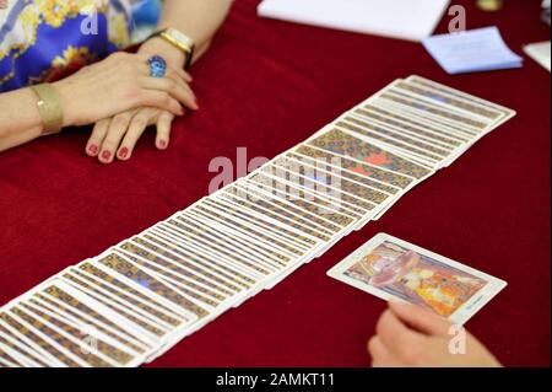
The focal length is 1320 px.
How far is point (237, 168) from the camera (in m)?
1.344
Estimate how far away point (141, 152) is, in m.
1.373
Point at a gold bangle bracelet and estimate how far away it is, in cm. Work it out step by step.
Location: (49, 108)
Edge pixels: (43, 84), (54, 133)
Span in pixels = sqrt((54 - 43)^2 + (133 - 84)^2) = 50 px
Physical span ≈ 5.2 cm
Distance = focal length * physical span / span in pixels = 1320 * 5.2 / 50 = 137.3 cm
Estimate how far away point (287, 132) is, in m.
1.412
